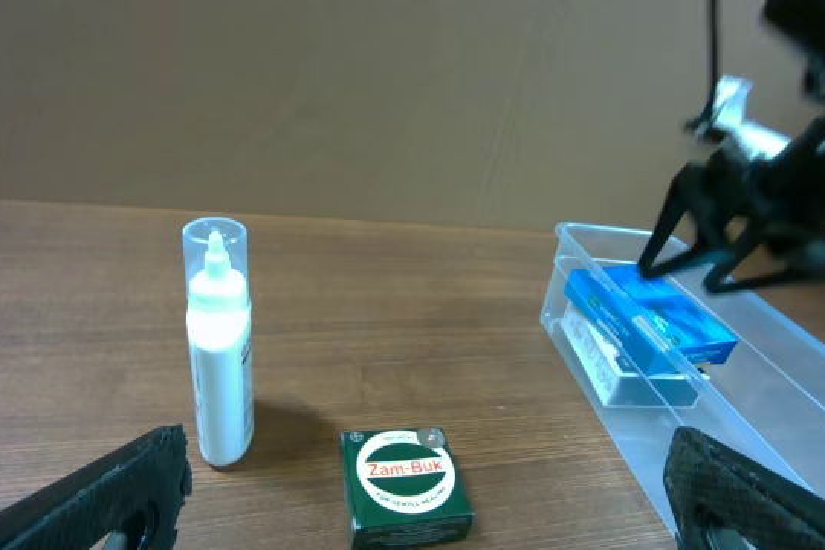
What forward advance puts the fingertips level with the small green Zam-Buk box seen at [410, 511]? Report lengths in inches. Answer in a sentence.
Measured along the approach axis, the fingertips are short of the small green Zam-Buk box seen at [410, 511] by 4.2 inches.
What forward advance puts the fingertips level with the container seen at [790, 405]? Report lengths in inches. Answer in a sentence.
Measured along the approach axis, the fingertips are short of the container seen at [790, 405] by 8.1 inches.
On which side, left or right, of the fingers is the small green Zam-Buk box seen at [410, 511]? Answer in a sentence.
Relative to my fingers, the small green Zam-Buk box seen at [410, 511] is on my left.
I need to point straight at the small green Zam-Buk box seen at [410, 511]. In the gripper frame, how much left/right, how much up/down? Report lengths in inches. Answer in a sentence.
To line the gripper up with the small green Zam-Buk box seen at [410, 511] in its own frame, it should move 0.4 inches to the left and 5.9 inches down.
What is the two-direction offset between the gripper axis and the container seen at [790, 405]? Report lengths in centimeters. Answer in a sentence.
Aligning the claw with the container seen at [790, 405] in the gripper frame takes 25.8 centimeters to the right and 16.6 centimeters down.
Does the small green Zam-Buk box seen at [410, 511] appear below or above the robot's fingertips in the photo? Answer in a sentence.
In the photo, the small green Zam-Buk box seen at [410, 511] is below the robot's fingertips.
